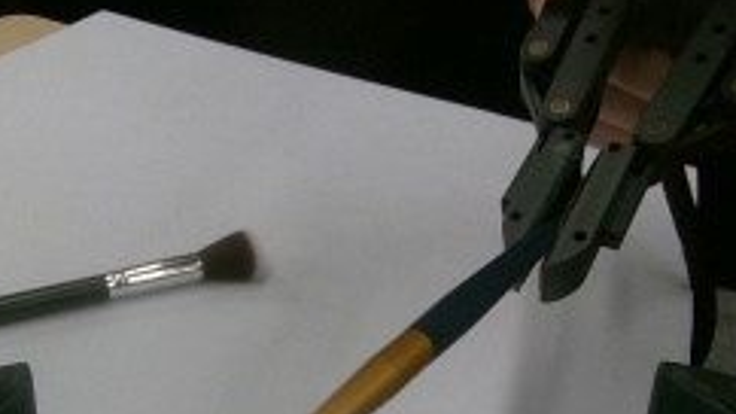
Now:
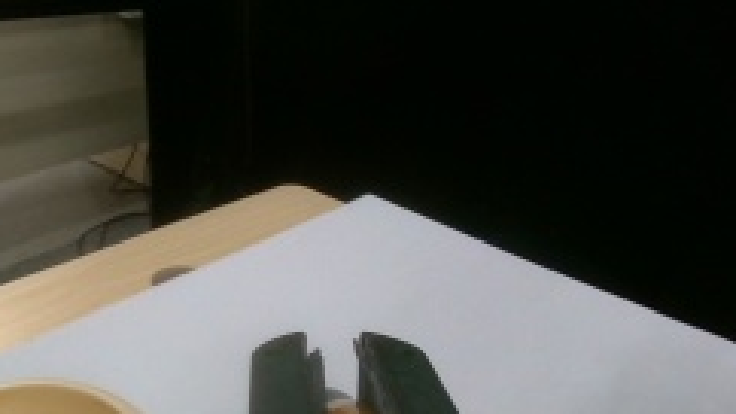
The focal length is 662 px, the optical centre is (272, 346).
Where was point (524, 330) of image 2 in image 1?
[274, 130]
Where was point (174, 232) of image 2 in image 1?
out of view
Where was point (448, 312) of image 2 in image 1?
[185, 122]
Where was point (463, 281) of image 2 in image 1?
[207, 88]
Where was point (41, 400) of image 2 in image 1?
out of view
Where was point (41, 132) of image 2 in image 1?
out of view
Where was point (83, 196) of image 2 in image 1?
out of view
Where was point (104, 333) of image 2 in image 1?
out of view
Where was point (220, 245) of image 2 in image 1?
out of view
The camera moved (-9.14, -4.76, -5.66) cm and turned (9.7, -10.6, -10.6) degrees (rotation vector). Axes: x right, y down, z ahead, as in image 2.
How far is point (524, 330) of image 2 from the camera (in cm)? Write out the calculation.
In image 1: (274, 130)
Lens distortion: small
Without the rotation = (274, 130) rotated by (-9.7, 10.6, 10.6) degrees = (424, 260)
Disparity in x = 424 − 524 = -100 px
Pixels from centre = 424 − 272 = 152 px
Depth = (focal length × move right − pixels from centre × move ahead) / disparity = (662 × (-9.14) − 152 × (-5.66)) / (-100) = (-6050.68 − (-860.32)) / (-100) = -5190.36 / (-100) = 51.9 cm
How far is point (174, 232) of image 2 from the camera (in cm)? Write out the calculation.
In image 1: out of view, so can't triangulate
Depth by eye ≈ 62.6 cm
